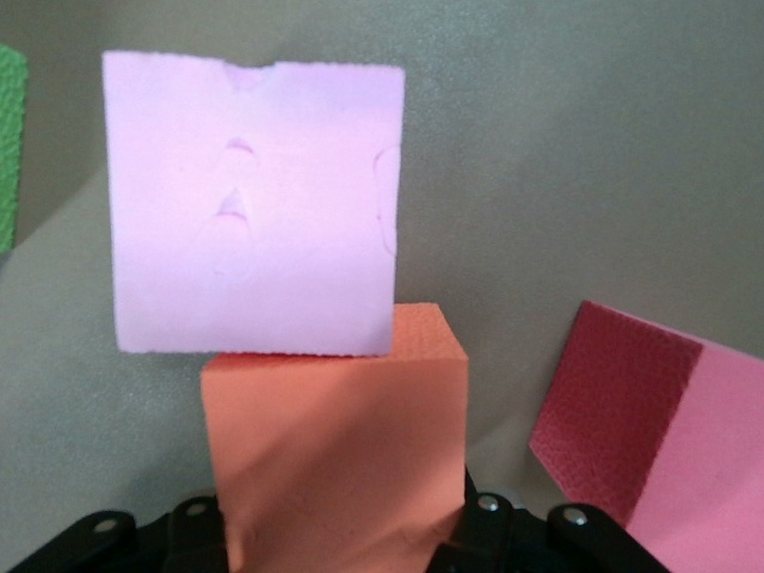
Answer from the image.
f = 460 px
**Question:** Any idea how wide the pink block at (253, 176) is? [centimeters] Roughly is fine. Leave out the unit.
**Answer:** 6

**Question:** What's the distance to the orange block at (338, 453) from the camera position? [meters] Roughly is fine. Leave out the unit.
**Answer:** 0.11

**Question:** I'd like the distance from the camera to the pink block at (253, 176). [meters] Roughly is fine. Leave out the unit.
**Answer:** 0.10

